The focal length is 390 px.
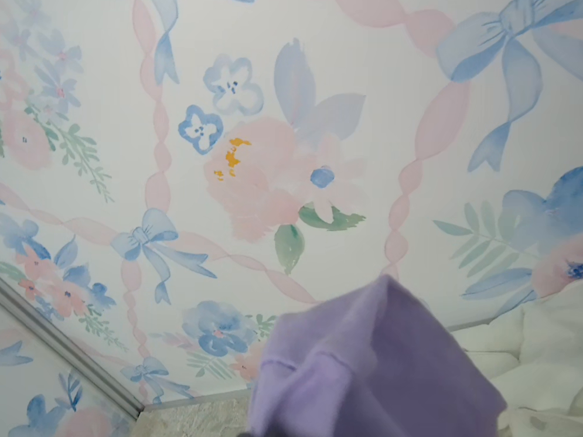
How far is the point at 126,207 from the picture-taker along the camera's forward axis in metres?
0.61

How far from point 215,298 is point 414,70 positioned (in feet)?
1.52

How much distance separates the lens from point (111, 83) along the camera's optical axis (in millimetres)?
499

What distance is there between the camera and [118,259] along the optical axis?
680mm

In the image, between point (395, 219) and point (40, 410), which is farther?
point (40, 410)

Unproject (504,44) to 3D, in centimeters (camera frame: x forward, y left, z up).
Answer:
(39.8, -20.2, 15.6)

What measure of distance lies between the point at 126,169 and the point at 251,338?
1.181ft

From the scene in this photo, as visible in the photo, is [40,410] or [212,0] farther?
[40,410]

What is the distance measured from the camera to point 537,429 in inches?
13.54

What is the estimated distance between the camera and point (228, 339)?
0.74 metres

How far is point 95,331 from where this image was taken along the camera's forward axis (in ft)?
2.70

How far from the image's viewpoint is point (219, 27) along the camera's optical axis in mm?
438

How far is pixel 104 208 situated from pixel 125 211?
0.132 feet

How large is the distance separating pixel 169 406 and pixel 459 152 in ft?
2.60

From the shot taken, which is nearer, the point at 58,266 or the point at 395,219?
the point at 395,219

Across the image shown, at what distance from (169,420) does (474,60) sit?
85.1cm

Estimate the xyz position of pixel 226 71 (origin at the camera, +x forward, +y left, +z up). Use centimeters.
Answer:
(46.3, 7.9, 16.1)

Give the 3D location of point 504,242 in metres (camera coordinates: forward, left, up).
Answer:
(0.516, -0.266, -0.030)

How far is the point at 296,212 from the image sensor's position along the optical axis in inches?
21.81

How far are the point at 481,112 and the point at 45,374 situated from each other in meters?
0.94

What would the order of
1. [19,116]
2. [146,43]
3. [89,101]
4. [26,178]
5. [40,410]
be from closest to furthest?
[146,43], [89,101], [19,116], [26,178], [40,410]

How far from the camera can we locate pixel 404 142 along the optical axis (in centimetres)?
47.0

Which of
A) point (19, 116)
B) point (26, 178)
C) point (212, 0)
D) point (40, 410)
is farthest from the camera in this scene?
point (40, 410)
